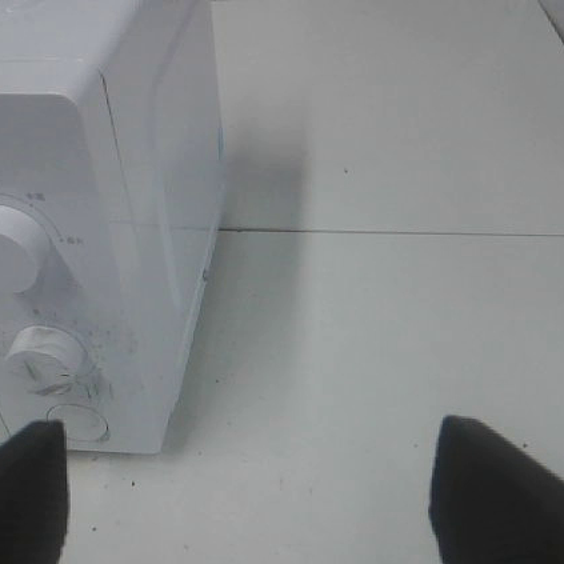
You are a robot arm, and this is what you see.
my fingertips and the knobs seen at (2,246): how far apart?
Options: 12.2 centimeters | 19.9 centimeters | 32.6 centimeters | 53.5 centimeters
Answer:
19.9 centimeters
